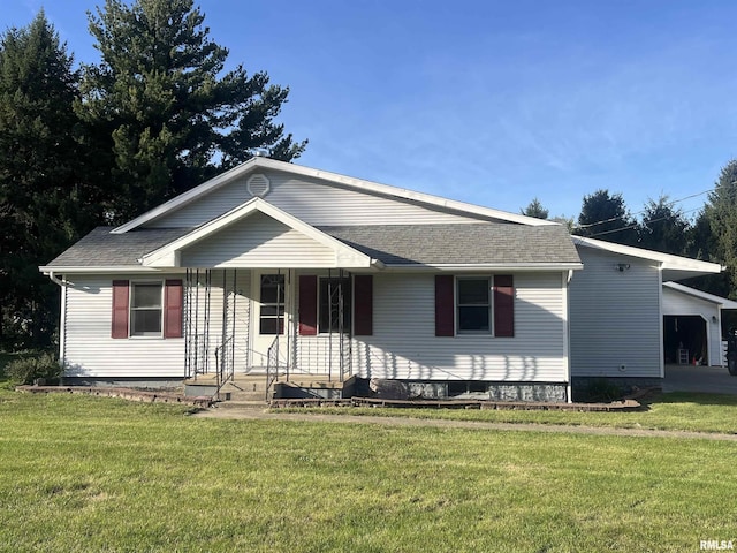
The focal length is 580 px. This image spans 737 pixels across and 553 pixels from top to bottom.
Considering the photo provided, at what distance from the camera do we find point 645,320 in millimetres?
13891

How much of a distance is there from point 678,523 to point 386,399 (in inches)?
289

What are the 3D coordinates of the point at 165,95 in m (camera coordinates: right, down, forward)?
(-7.78, -6.94, 22.14)

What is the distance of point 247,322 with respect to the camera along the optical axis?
41.8ft

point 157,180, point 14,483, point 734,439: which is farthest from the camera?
point 157,180

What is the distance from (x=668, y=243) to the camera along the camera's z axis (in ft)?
118

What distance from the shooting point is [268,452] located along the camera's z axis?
269 inches

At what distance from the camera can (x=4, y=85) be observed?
21297mm

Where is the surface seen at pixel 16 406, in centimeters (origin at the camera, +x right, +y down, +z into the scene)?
(-614, 226, 1010)

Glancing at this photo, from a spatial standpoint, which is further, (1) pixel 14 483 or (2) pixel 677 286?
(2) pixel 677 286

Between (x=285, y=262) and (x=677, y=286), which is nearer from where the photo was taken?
(x=285, y=262)

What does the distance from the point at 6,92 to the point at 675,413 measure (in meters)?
23.3

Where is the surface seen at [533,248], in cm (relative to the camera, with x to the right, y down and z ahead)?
(347, -59, 1213)

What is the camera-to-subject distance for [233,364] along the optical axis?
484 inches

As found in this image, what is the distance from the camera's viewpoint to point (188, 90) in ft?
79.2

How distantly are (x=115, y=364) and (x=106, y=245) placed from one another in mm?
2933

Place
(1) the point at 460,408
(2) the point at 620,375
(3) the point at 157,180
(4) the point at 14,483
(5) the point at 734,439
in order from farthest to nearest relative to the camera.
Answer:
(3) the point at 157,180, (2) the point at 620,375, (1) the point at 460,408, (5) the point at 734,439, (4) the point at 14,483

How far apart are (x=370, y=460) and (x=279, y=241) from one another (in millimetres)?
5591

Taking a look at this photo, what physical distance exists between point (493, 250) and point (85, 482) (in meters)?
8.84

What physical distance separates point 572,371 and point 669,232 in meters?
26.2

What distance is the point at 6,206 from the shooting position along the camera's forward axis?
21.6 m

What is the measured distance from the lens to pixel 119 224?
22156mm

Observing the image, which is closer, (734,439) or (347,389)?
(734,439)
